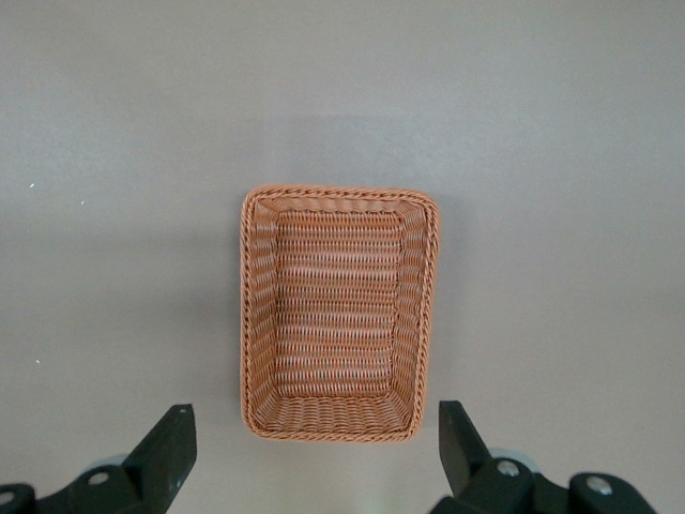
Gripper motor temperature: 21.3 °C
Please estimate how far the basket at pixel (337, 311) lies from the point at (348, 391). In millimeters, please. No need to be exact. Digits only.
125
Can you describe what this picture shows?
An empty woven basket sits on a plain grey surface, seen from above, with two black gripper fingers reaching in from the bottom corners.
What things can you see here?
I can see a wicker basket, a grey surface and two black gripper fingers.
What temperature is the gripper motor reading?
The gripper motor is at 21.3 °C.
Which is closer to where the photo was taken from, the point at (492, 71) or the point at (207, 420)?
point at (492, 71)
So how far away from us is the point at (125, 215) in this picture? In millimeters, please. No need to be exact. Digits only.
568
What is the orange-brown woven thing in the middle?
It's an empty rectangular wicker basket.
